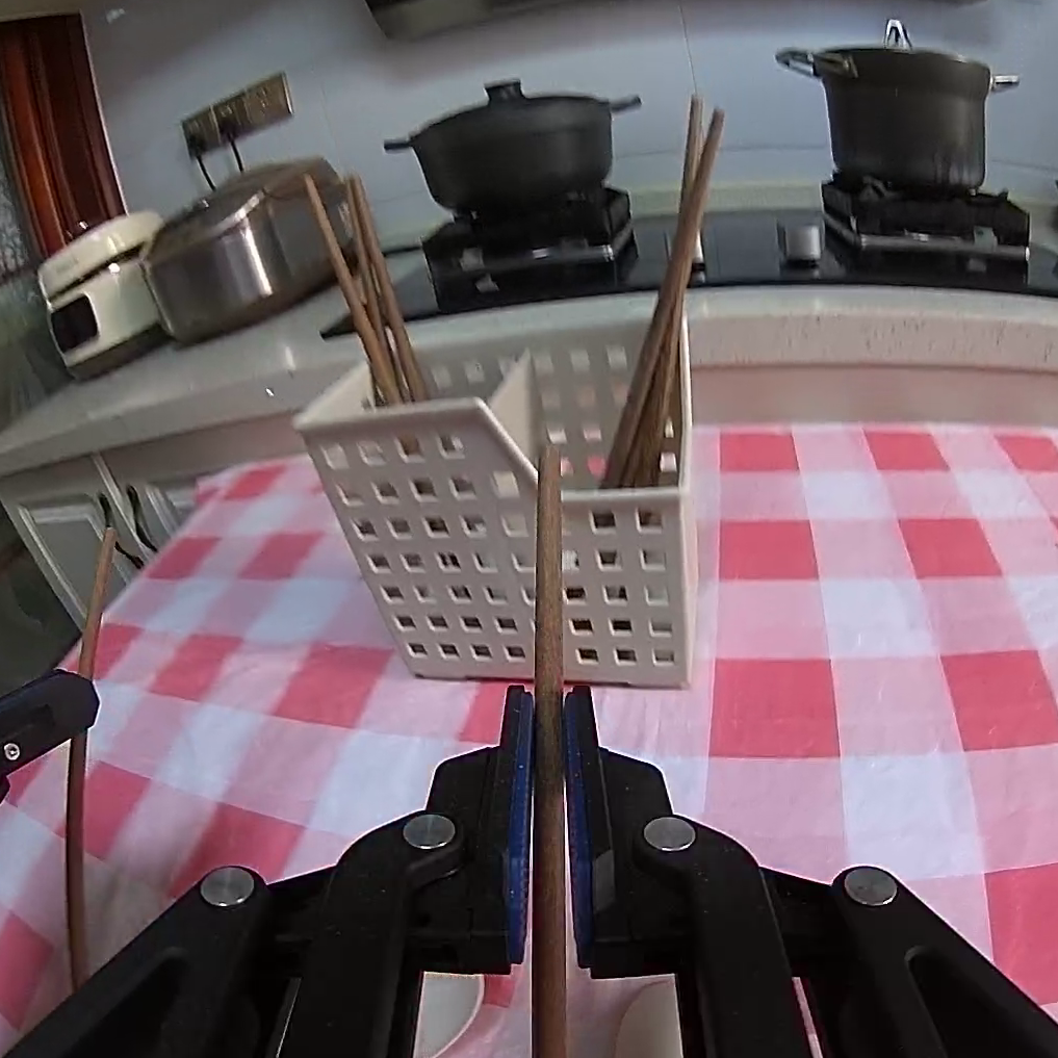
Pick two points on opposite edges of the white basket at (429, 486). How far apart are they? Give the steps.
Actual size ≈ 15.8 cm
Opposite edges: (490, 339), (502, 677)
Apparent size = sqrt((502 - 490)^2 + (677 - 339)^2) = 338 px
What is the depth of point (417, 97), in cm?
84.8
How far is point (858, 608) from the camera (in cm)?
30.2
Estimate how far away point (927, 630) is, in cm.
27.8
